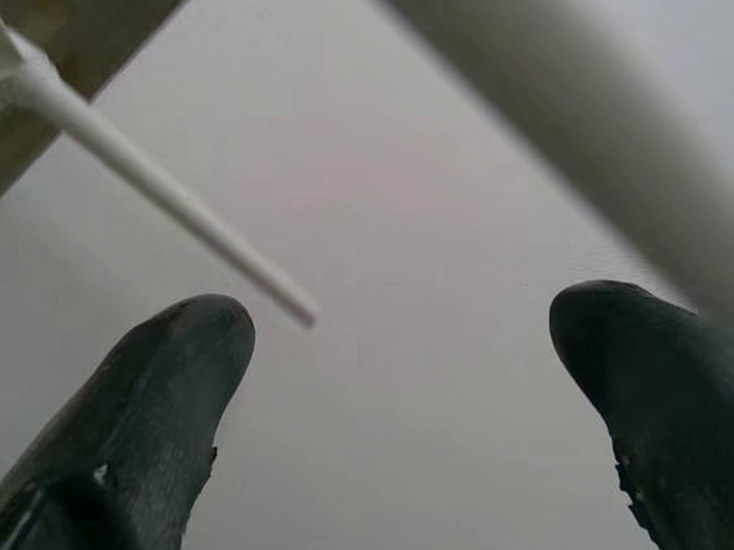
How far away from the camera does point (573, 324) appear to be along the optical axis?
0.094 metres

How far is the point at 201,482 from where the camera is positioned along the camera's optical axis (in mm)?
82

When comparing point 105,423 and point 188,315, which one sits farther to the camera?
point 188,315

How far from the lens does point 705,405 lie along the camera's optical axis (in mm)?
67

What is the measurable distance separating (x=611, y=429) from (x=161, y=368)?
0.068 metres

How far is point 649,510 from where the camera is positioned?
76mm

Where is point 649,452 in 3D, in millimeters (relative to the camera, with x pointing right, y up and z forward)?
(39, -25, 77)

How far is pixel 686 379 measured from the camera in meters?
0.069

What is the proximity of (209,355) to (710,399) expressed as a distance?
6.8 cm

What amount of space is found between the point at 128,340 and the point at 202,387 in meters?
0.013

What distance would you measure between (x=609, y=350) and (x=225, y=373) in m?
0.061

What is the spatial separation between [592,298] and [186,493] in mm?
70

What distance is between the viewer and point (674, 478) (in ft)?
0.238

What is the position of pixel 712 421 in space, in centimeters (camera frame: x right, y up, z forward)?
(4.2, -1.8, 6.6)

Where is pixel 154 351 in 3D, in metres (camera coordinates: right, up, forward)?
(-0.028, -0.010, 0.071)

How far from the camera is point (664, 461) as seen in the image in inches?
2.93

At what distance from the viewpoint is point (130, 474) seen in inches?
2.37

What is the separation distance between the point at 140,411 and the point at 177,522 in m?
0.019

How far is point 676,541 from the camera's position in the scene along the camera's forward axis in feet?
0.237
